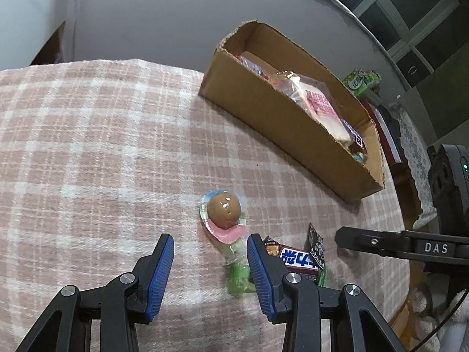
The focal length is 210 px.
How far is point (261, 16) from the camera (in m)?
0.460
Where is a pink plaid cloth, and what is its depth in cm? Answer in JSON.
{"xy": [72, 164], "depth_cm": 13.8}
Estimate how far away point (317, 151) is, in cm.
19.7
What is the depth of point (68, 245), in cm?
11.8
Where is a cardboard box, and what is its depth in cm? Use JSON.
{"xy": [230, 84], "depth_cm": 17.9}
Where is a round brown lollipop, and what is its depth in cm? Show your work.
Location: (224, 210)
Edge pixels: (216, 194), (232, 226)
Apparent span = √((232 - 216)² + (226 - 194)²) = 36 px
True span ≈ 2.8 cm
Depth = focal length · true span / apparent span = 210 · 2.8 / 36 = 16.3 cm
